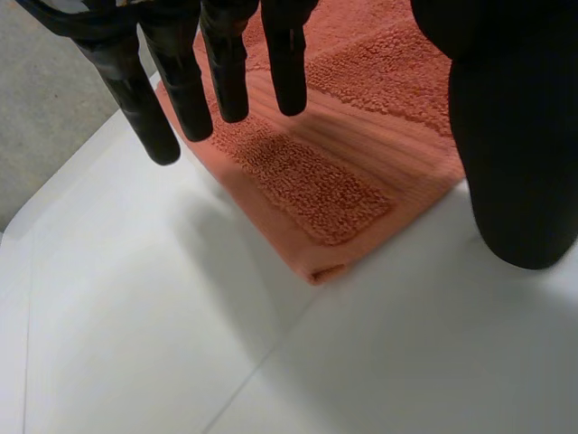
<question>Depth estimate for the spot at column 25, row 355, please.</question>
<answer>I'd say 20.8 cm.</answer>
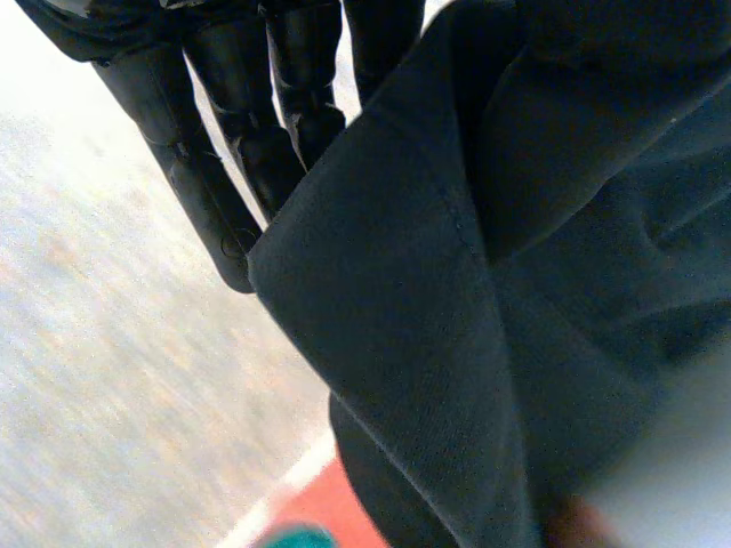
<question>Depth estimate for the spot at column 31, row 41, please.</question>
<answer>I'd say 56.4 cm.</answer>
